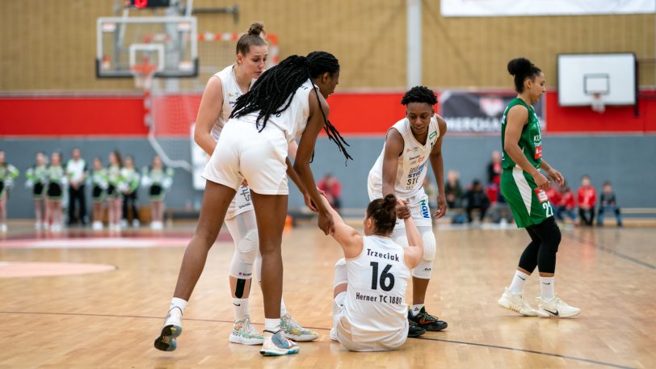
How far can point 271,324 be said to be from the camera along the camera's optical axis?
4383 millimetres

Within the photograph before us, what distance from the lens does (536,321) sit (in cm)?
546

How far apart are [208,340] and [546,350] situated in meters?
2.02

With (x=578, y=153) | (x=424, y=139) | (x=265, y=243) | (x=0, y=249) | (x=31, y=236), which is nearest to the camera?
(x=265, y=243)

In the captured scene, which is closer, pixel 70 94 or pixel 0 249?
pixel 0 249

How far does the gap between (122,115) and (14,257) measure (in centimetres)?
1041

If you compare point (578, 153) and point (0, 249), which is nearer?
point (0, 249)

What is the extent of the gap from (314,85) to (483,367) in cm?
183

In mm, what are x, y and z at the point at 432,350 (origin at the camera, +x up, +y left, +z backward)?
(-957, -605, -4480)

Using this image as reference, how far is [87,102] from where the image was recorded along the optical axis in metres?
20.7

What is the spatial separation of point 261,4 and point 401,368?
17.6 metres

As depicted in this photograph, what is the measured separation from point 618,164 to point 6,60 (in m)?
16.4

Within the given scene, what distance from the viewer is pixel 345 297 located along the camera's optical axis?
4.63 metres

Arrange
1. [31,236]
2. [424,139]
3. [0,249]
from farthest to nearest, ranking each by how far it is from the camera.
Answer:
[31,236]
[0,249]
[424,139]

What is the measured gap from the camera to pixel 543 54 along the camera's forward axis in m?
20.0

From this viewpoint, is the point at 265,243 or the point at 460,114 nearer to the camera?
the point at 265,243

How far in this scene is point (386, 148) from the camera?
514 centimetres

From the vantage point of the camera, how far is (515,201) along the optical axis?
19.0ft

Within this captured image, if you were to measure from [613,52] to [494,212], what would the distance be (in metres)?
5.53

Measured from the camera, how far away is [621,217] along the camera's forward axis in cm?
1972

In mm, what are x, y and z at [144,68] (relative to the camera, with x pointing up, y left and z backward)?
(2491, 3935, -16594)

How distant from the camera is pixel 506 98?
19.9 meters

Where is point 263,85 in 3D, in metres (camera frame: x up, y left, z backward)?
(0.58, 0.37, -4.52)
